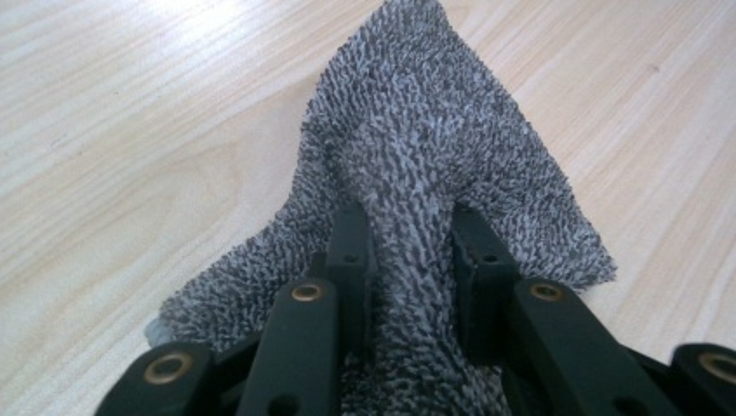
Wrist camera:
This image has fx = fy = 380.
Let me know the depth of the spot at pixel (655, 171).
A: 16.0 centimetres
B: 34.6 centimetres
C: 74.8 centimetres
D: 7.4 centimetres
A
Measure the straight-line distance from the spot at pixel (427, 119) to the spot at pixel (141, 232).
A: 5.4 centimetres
B: 10.6 centimetres
C: 2.7 centimetres
B
Let me know the depth of the spot at pixel (427, 119).
A: 11.6 centimetres
B: 36.6 centimetres
C: 20.6 centimetres
D: 65.2 centimetres
A
The spot at pixel (669, 127) is further than the spot at pixel (141, 232) by how much?
A: 1.8 centimetres
B: 3.8 centimetres
C: 0.8 centimetres
B
Compute the depth of the spot at pixel (555, 321) in camera coordinates.
A: 1.5 centimetres
B: 6.2 centimetres
C: 3.0 centimetres
D: 12.6 centimetres
B
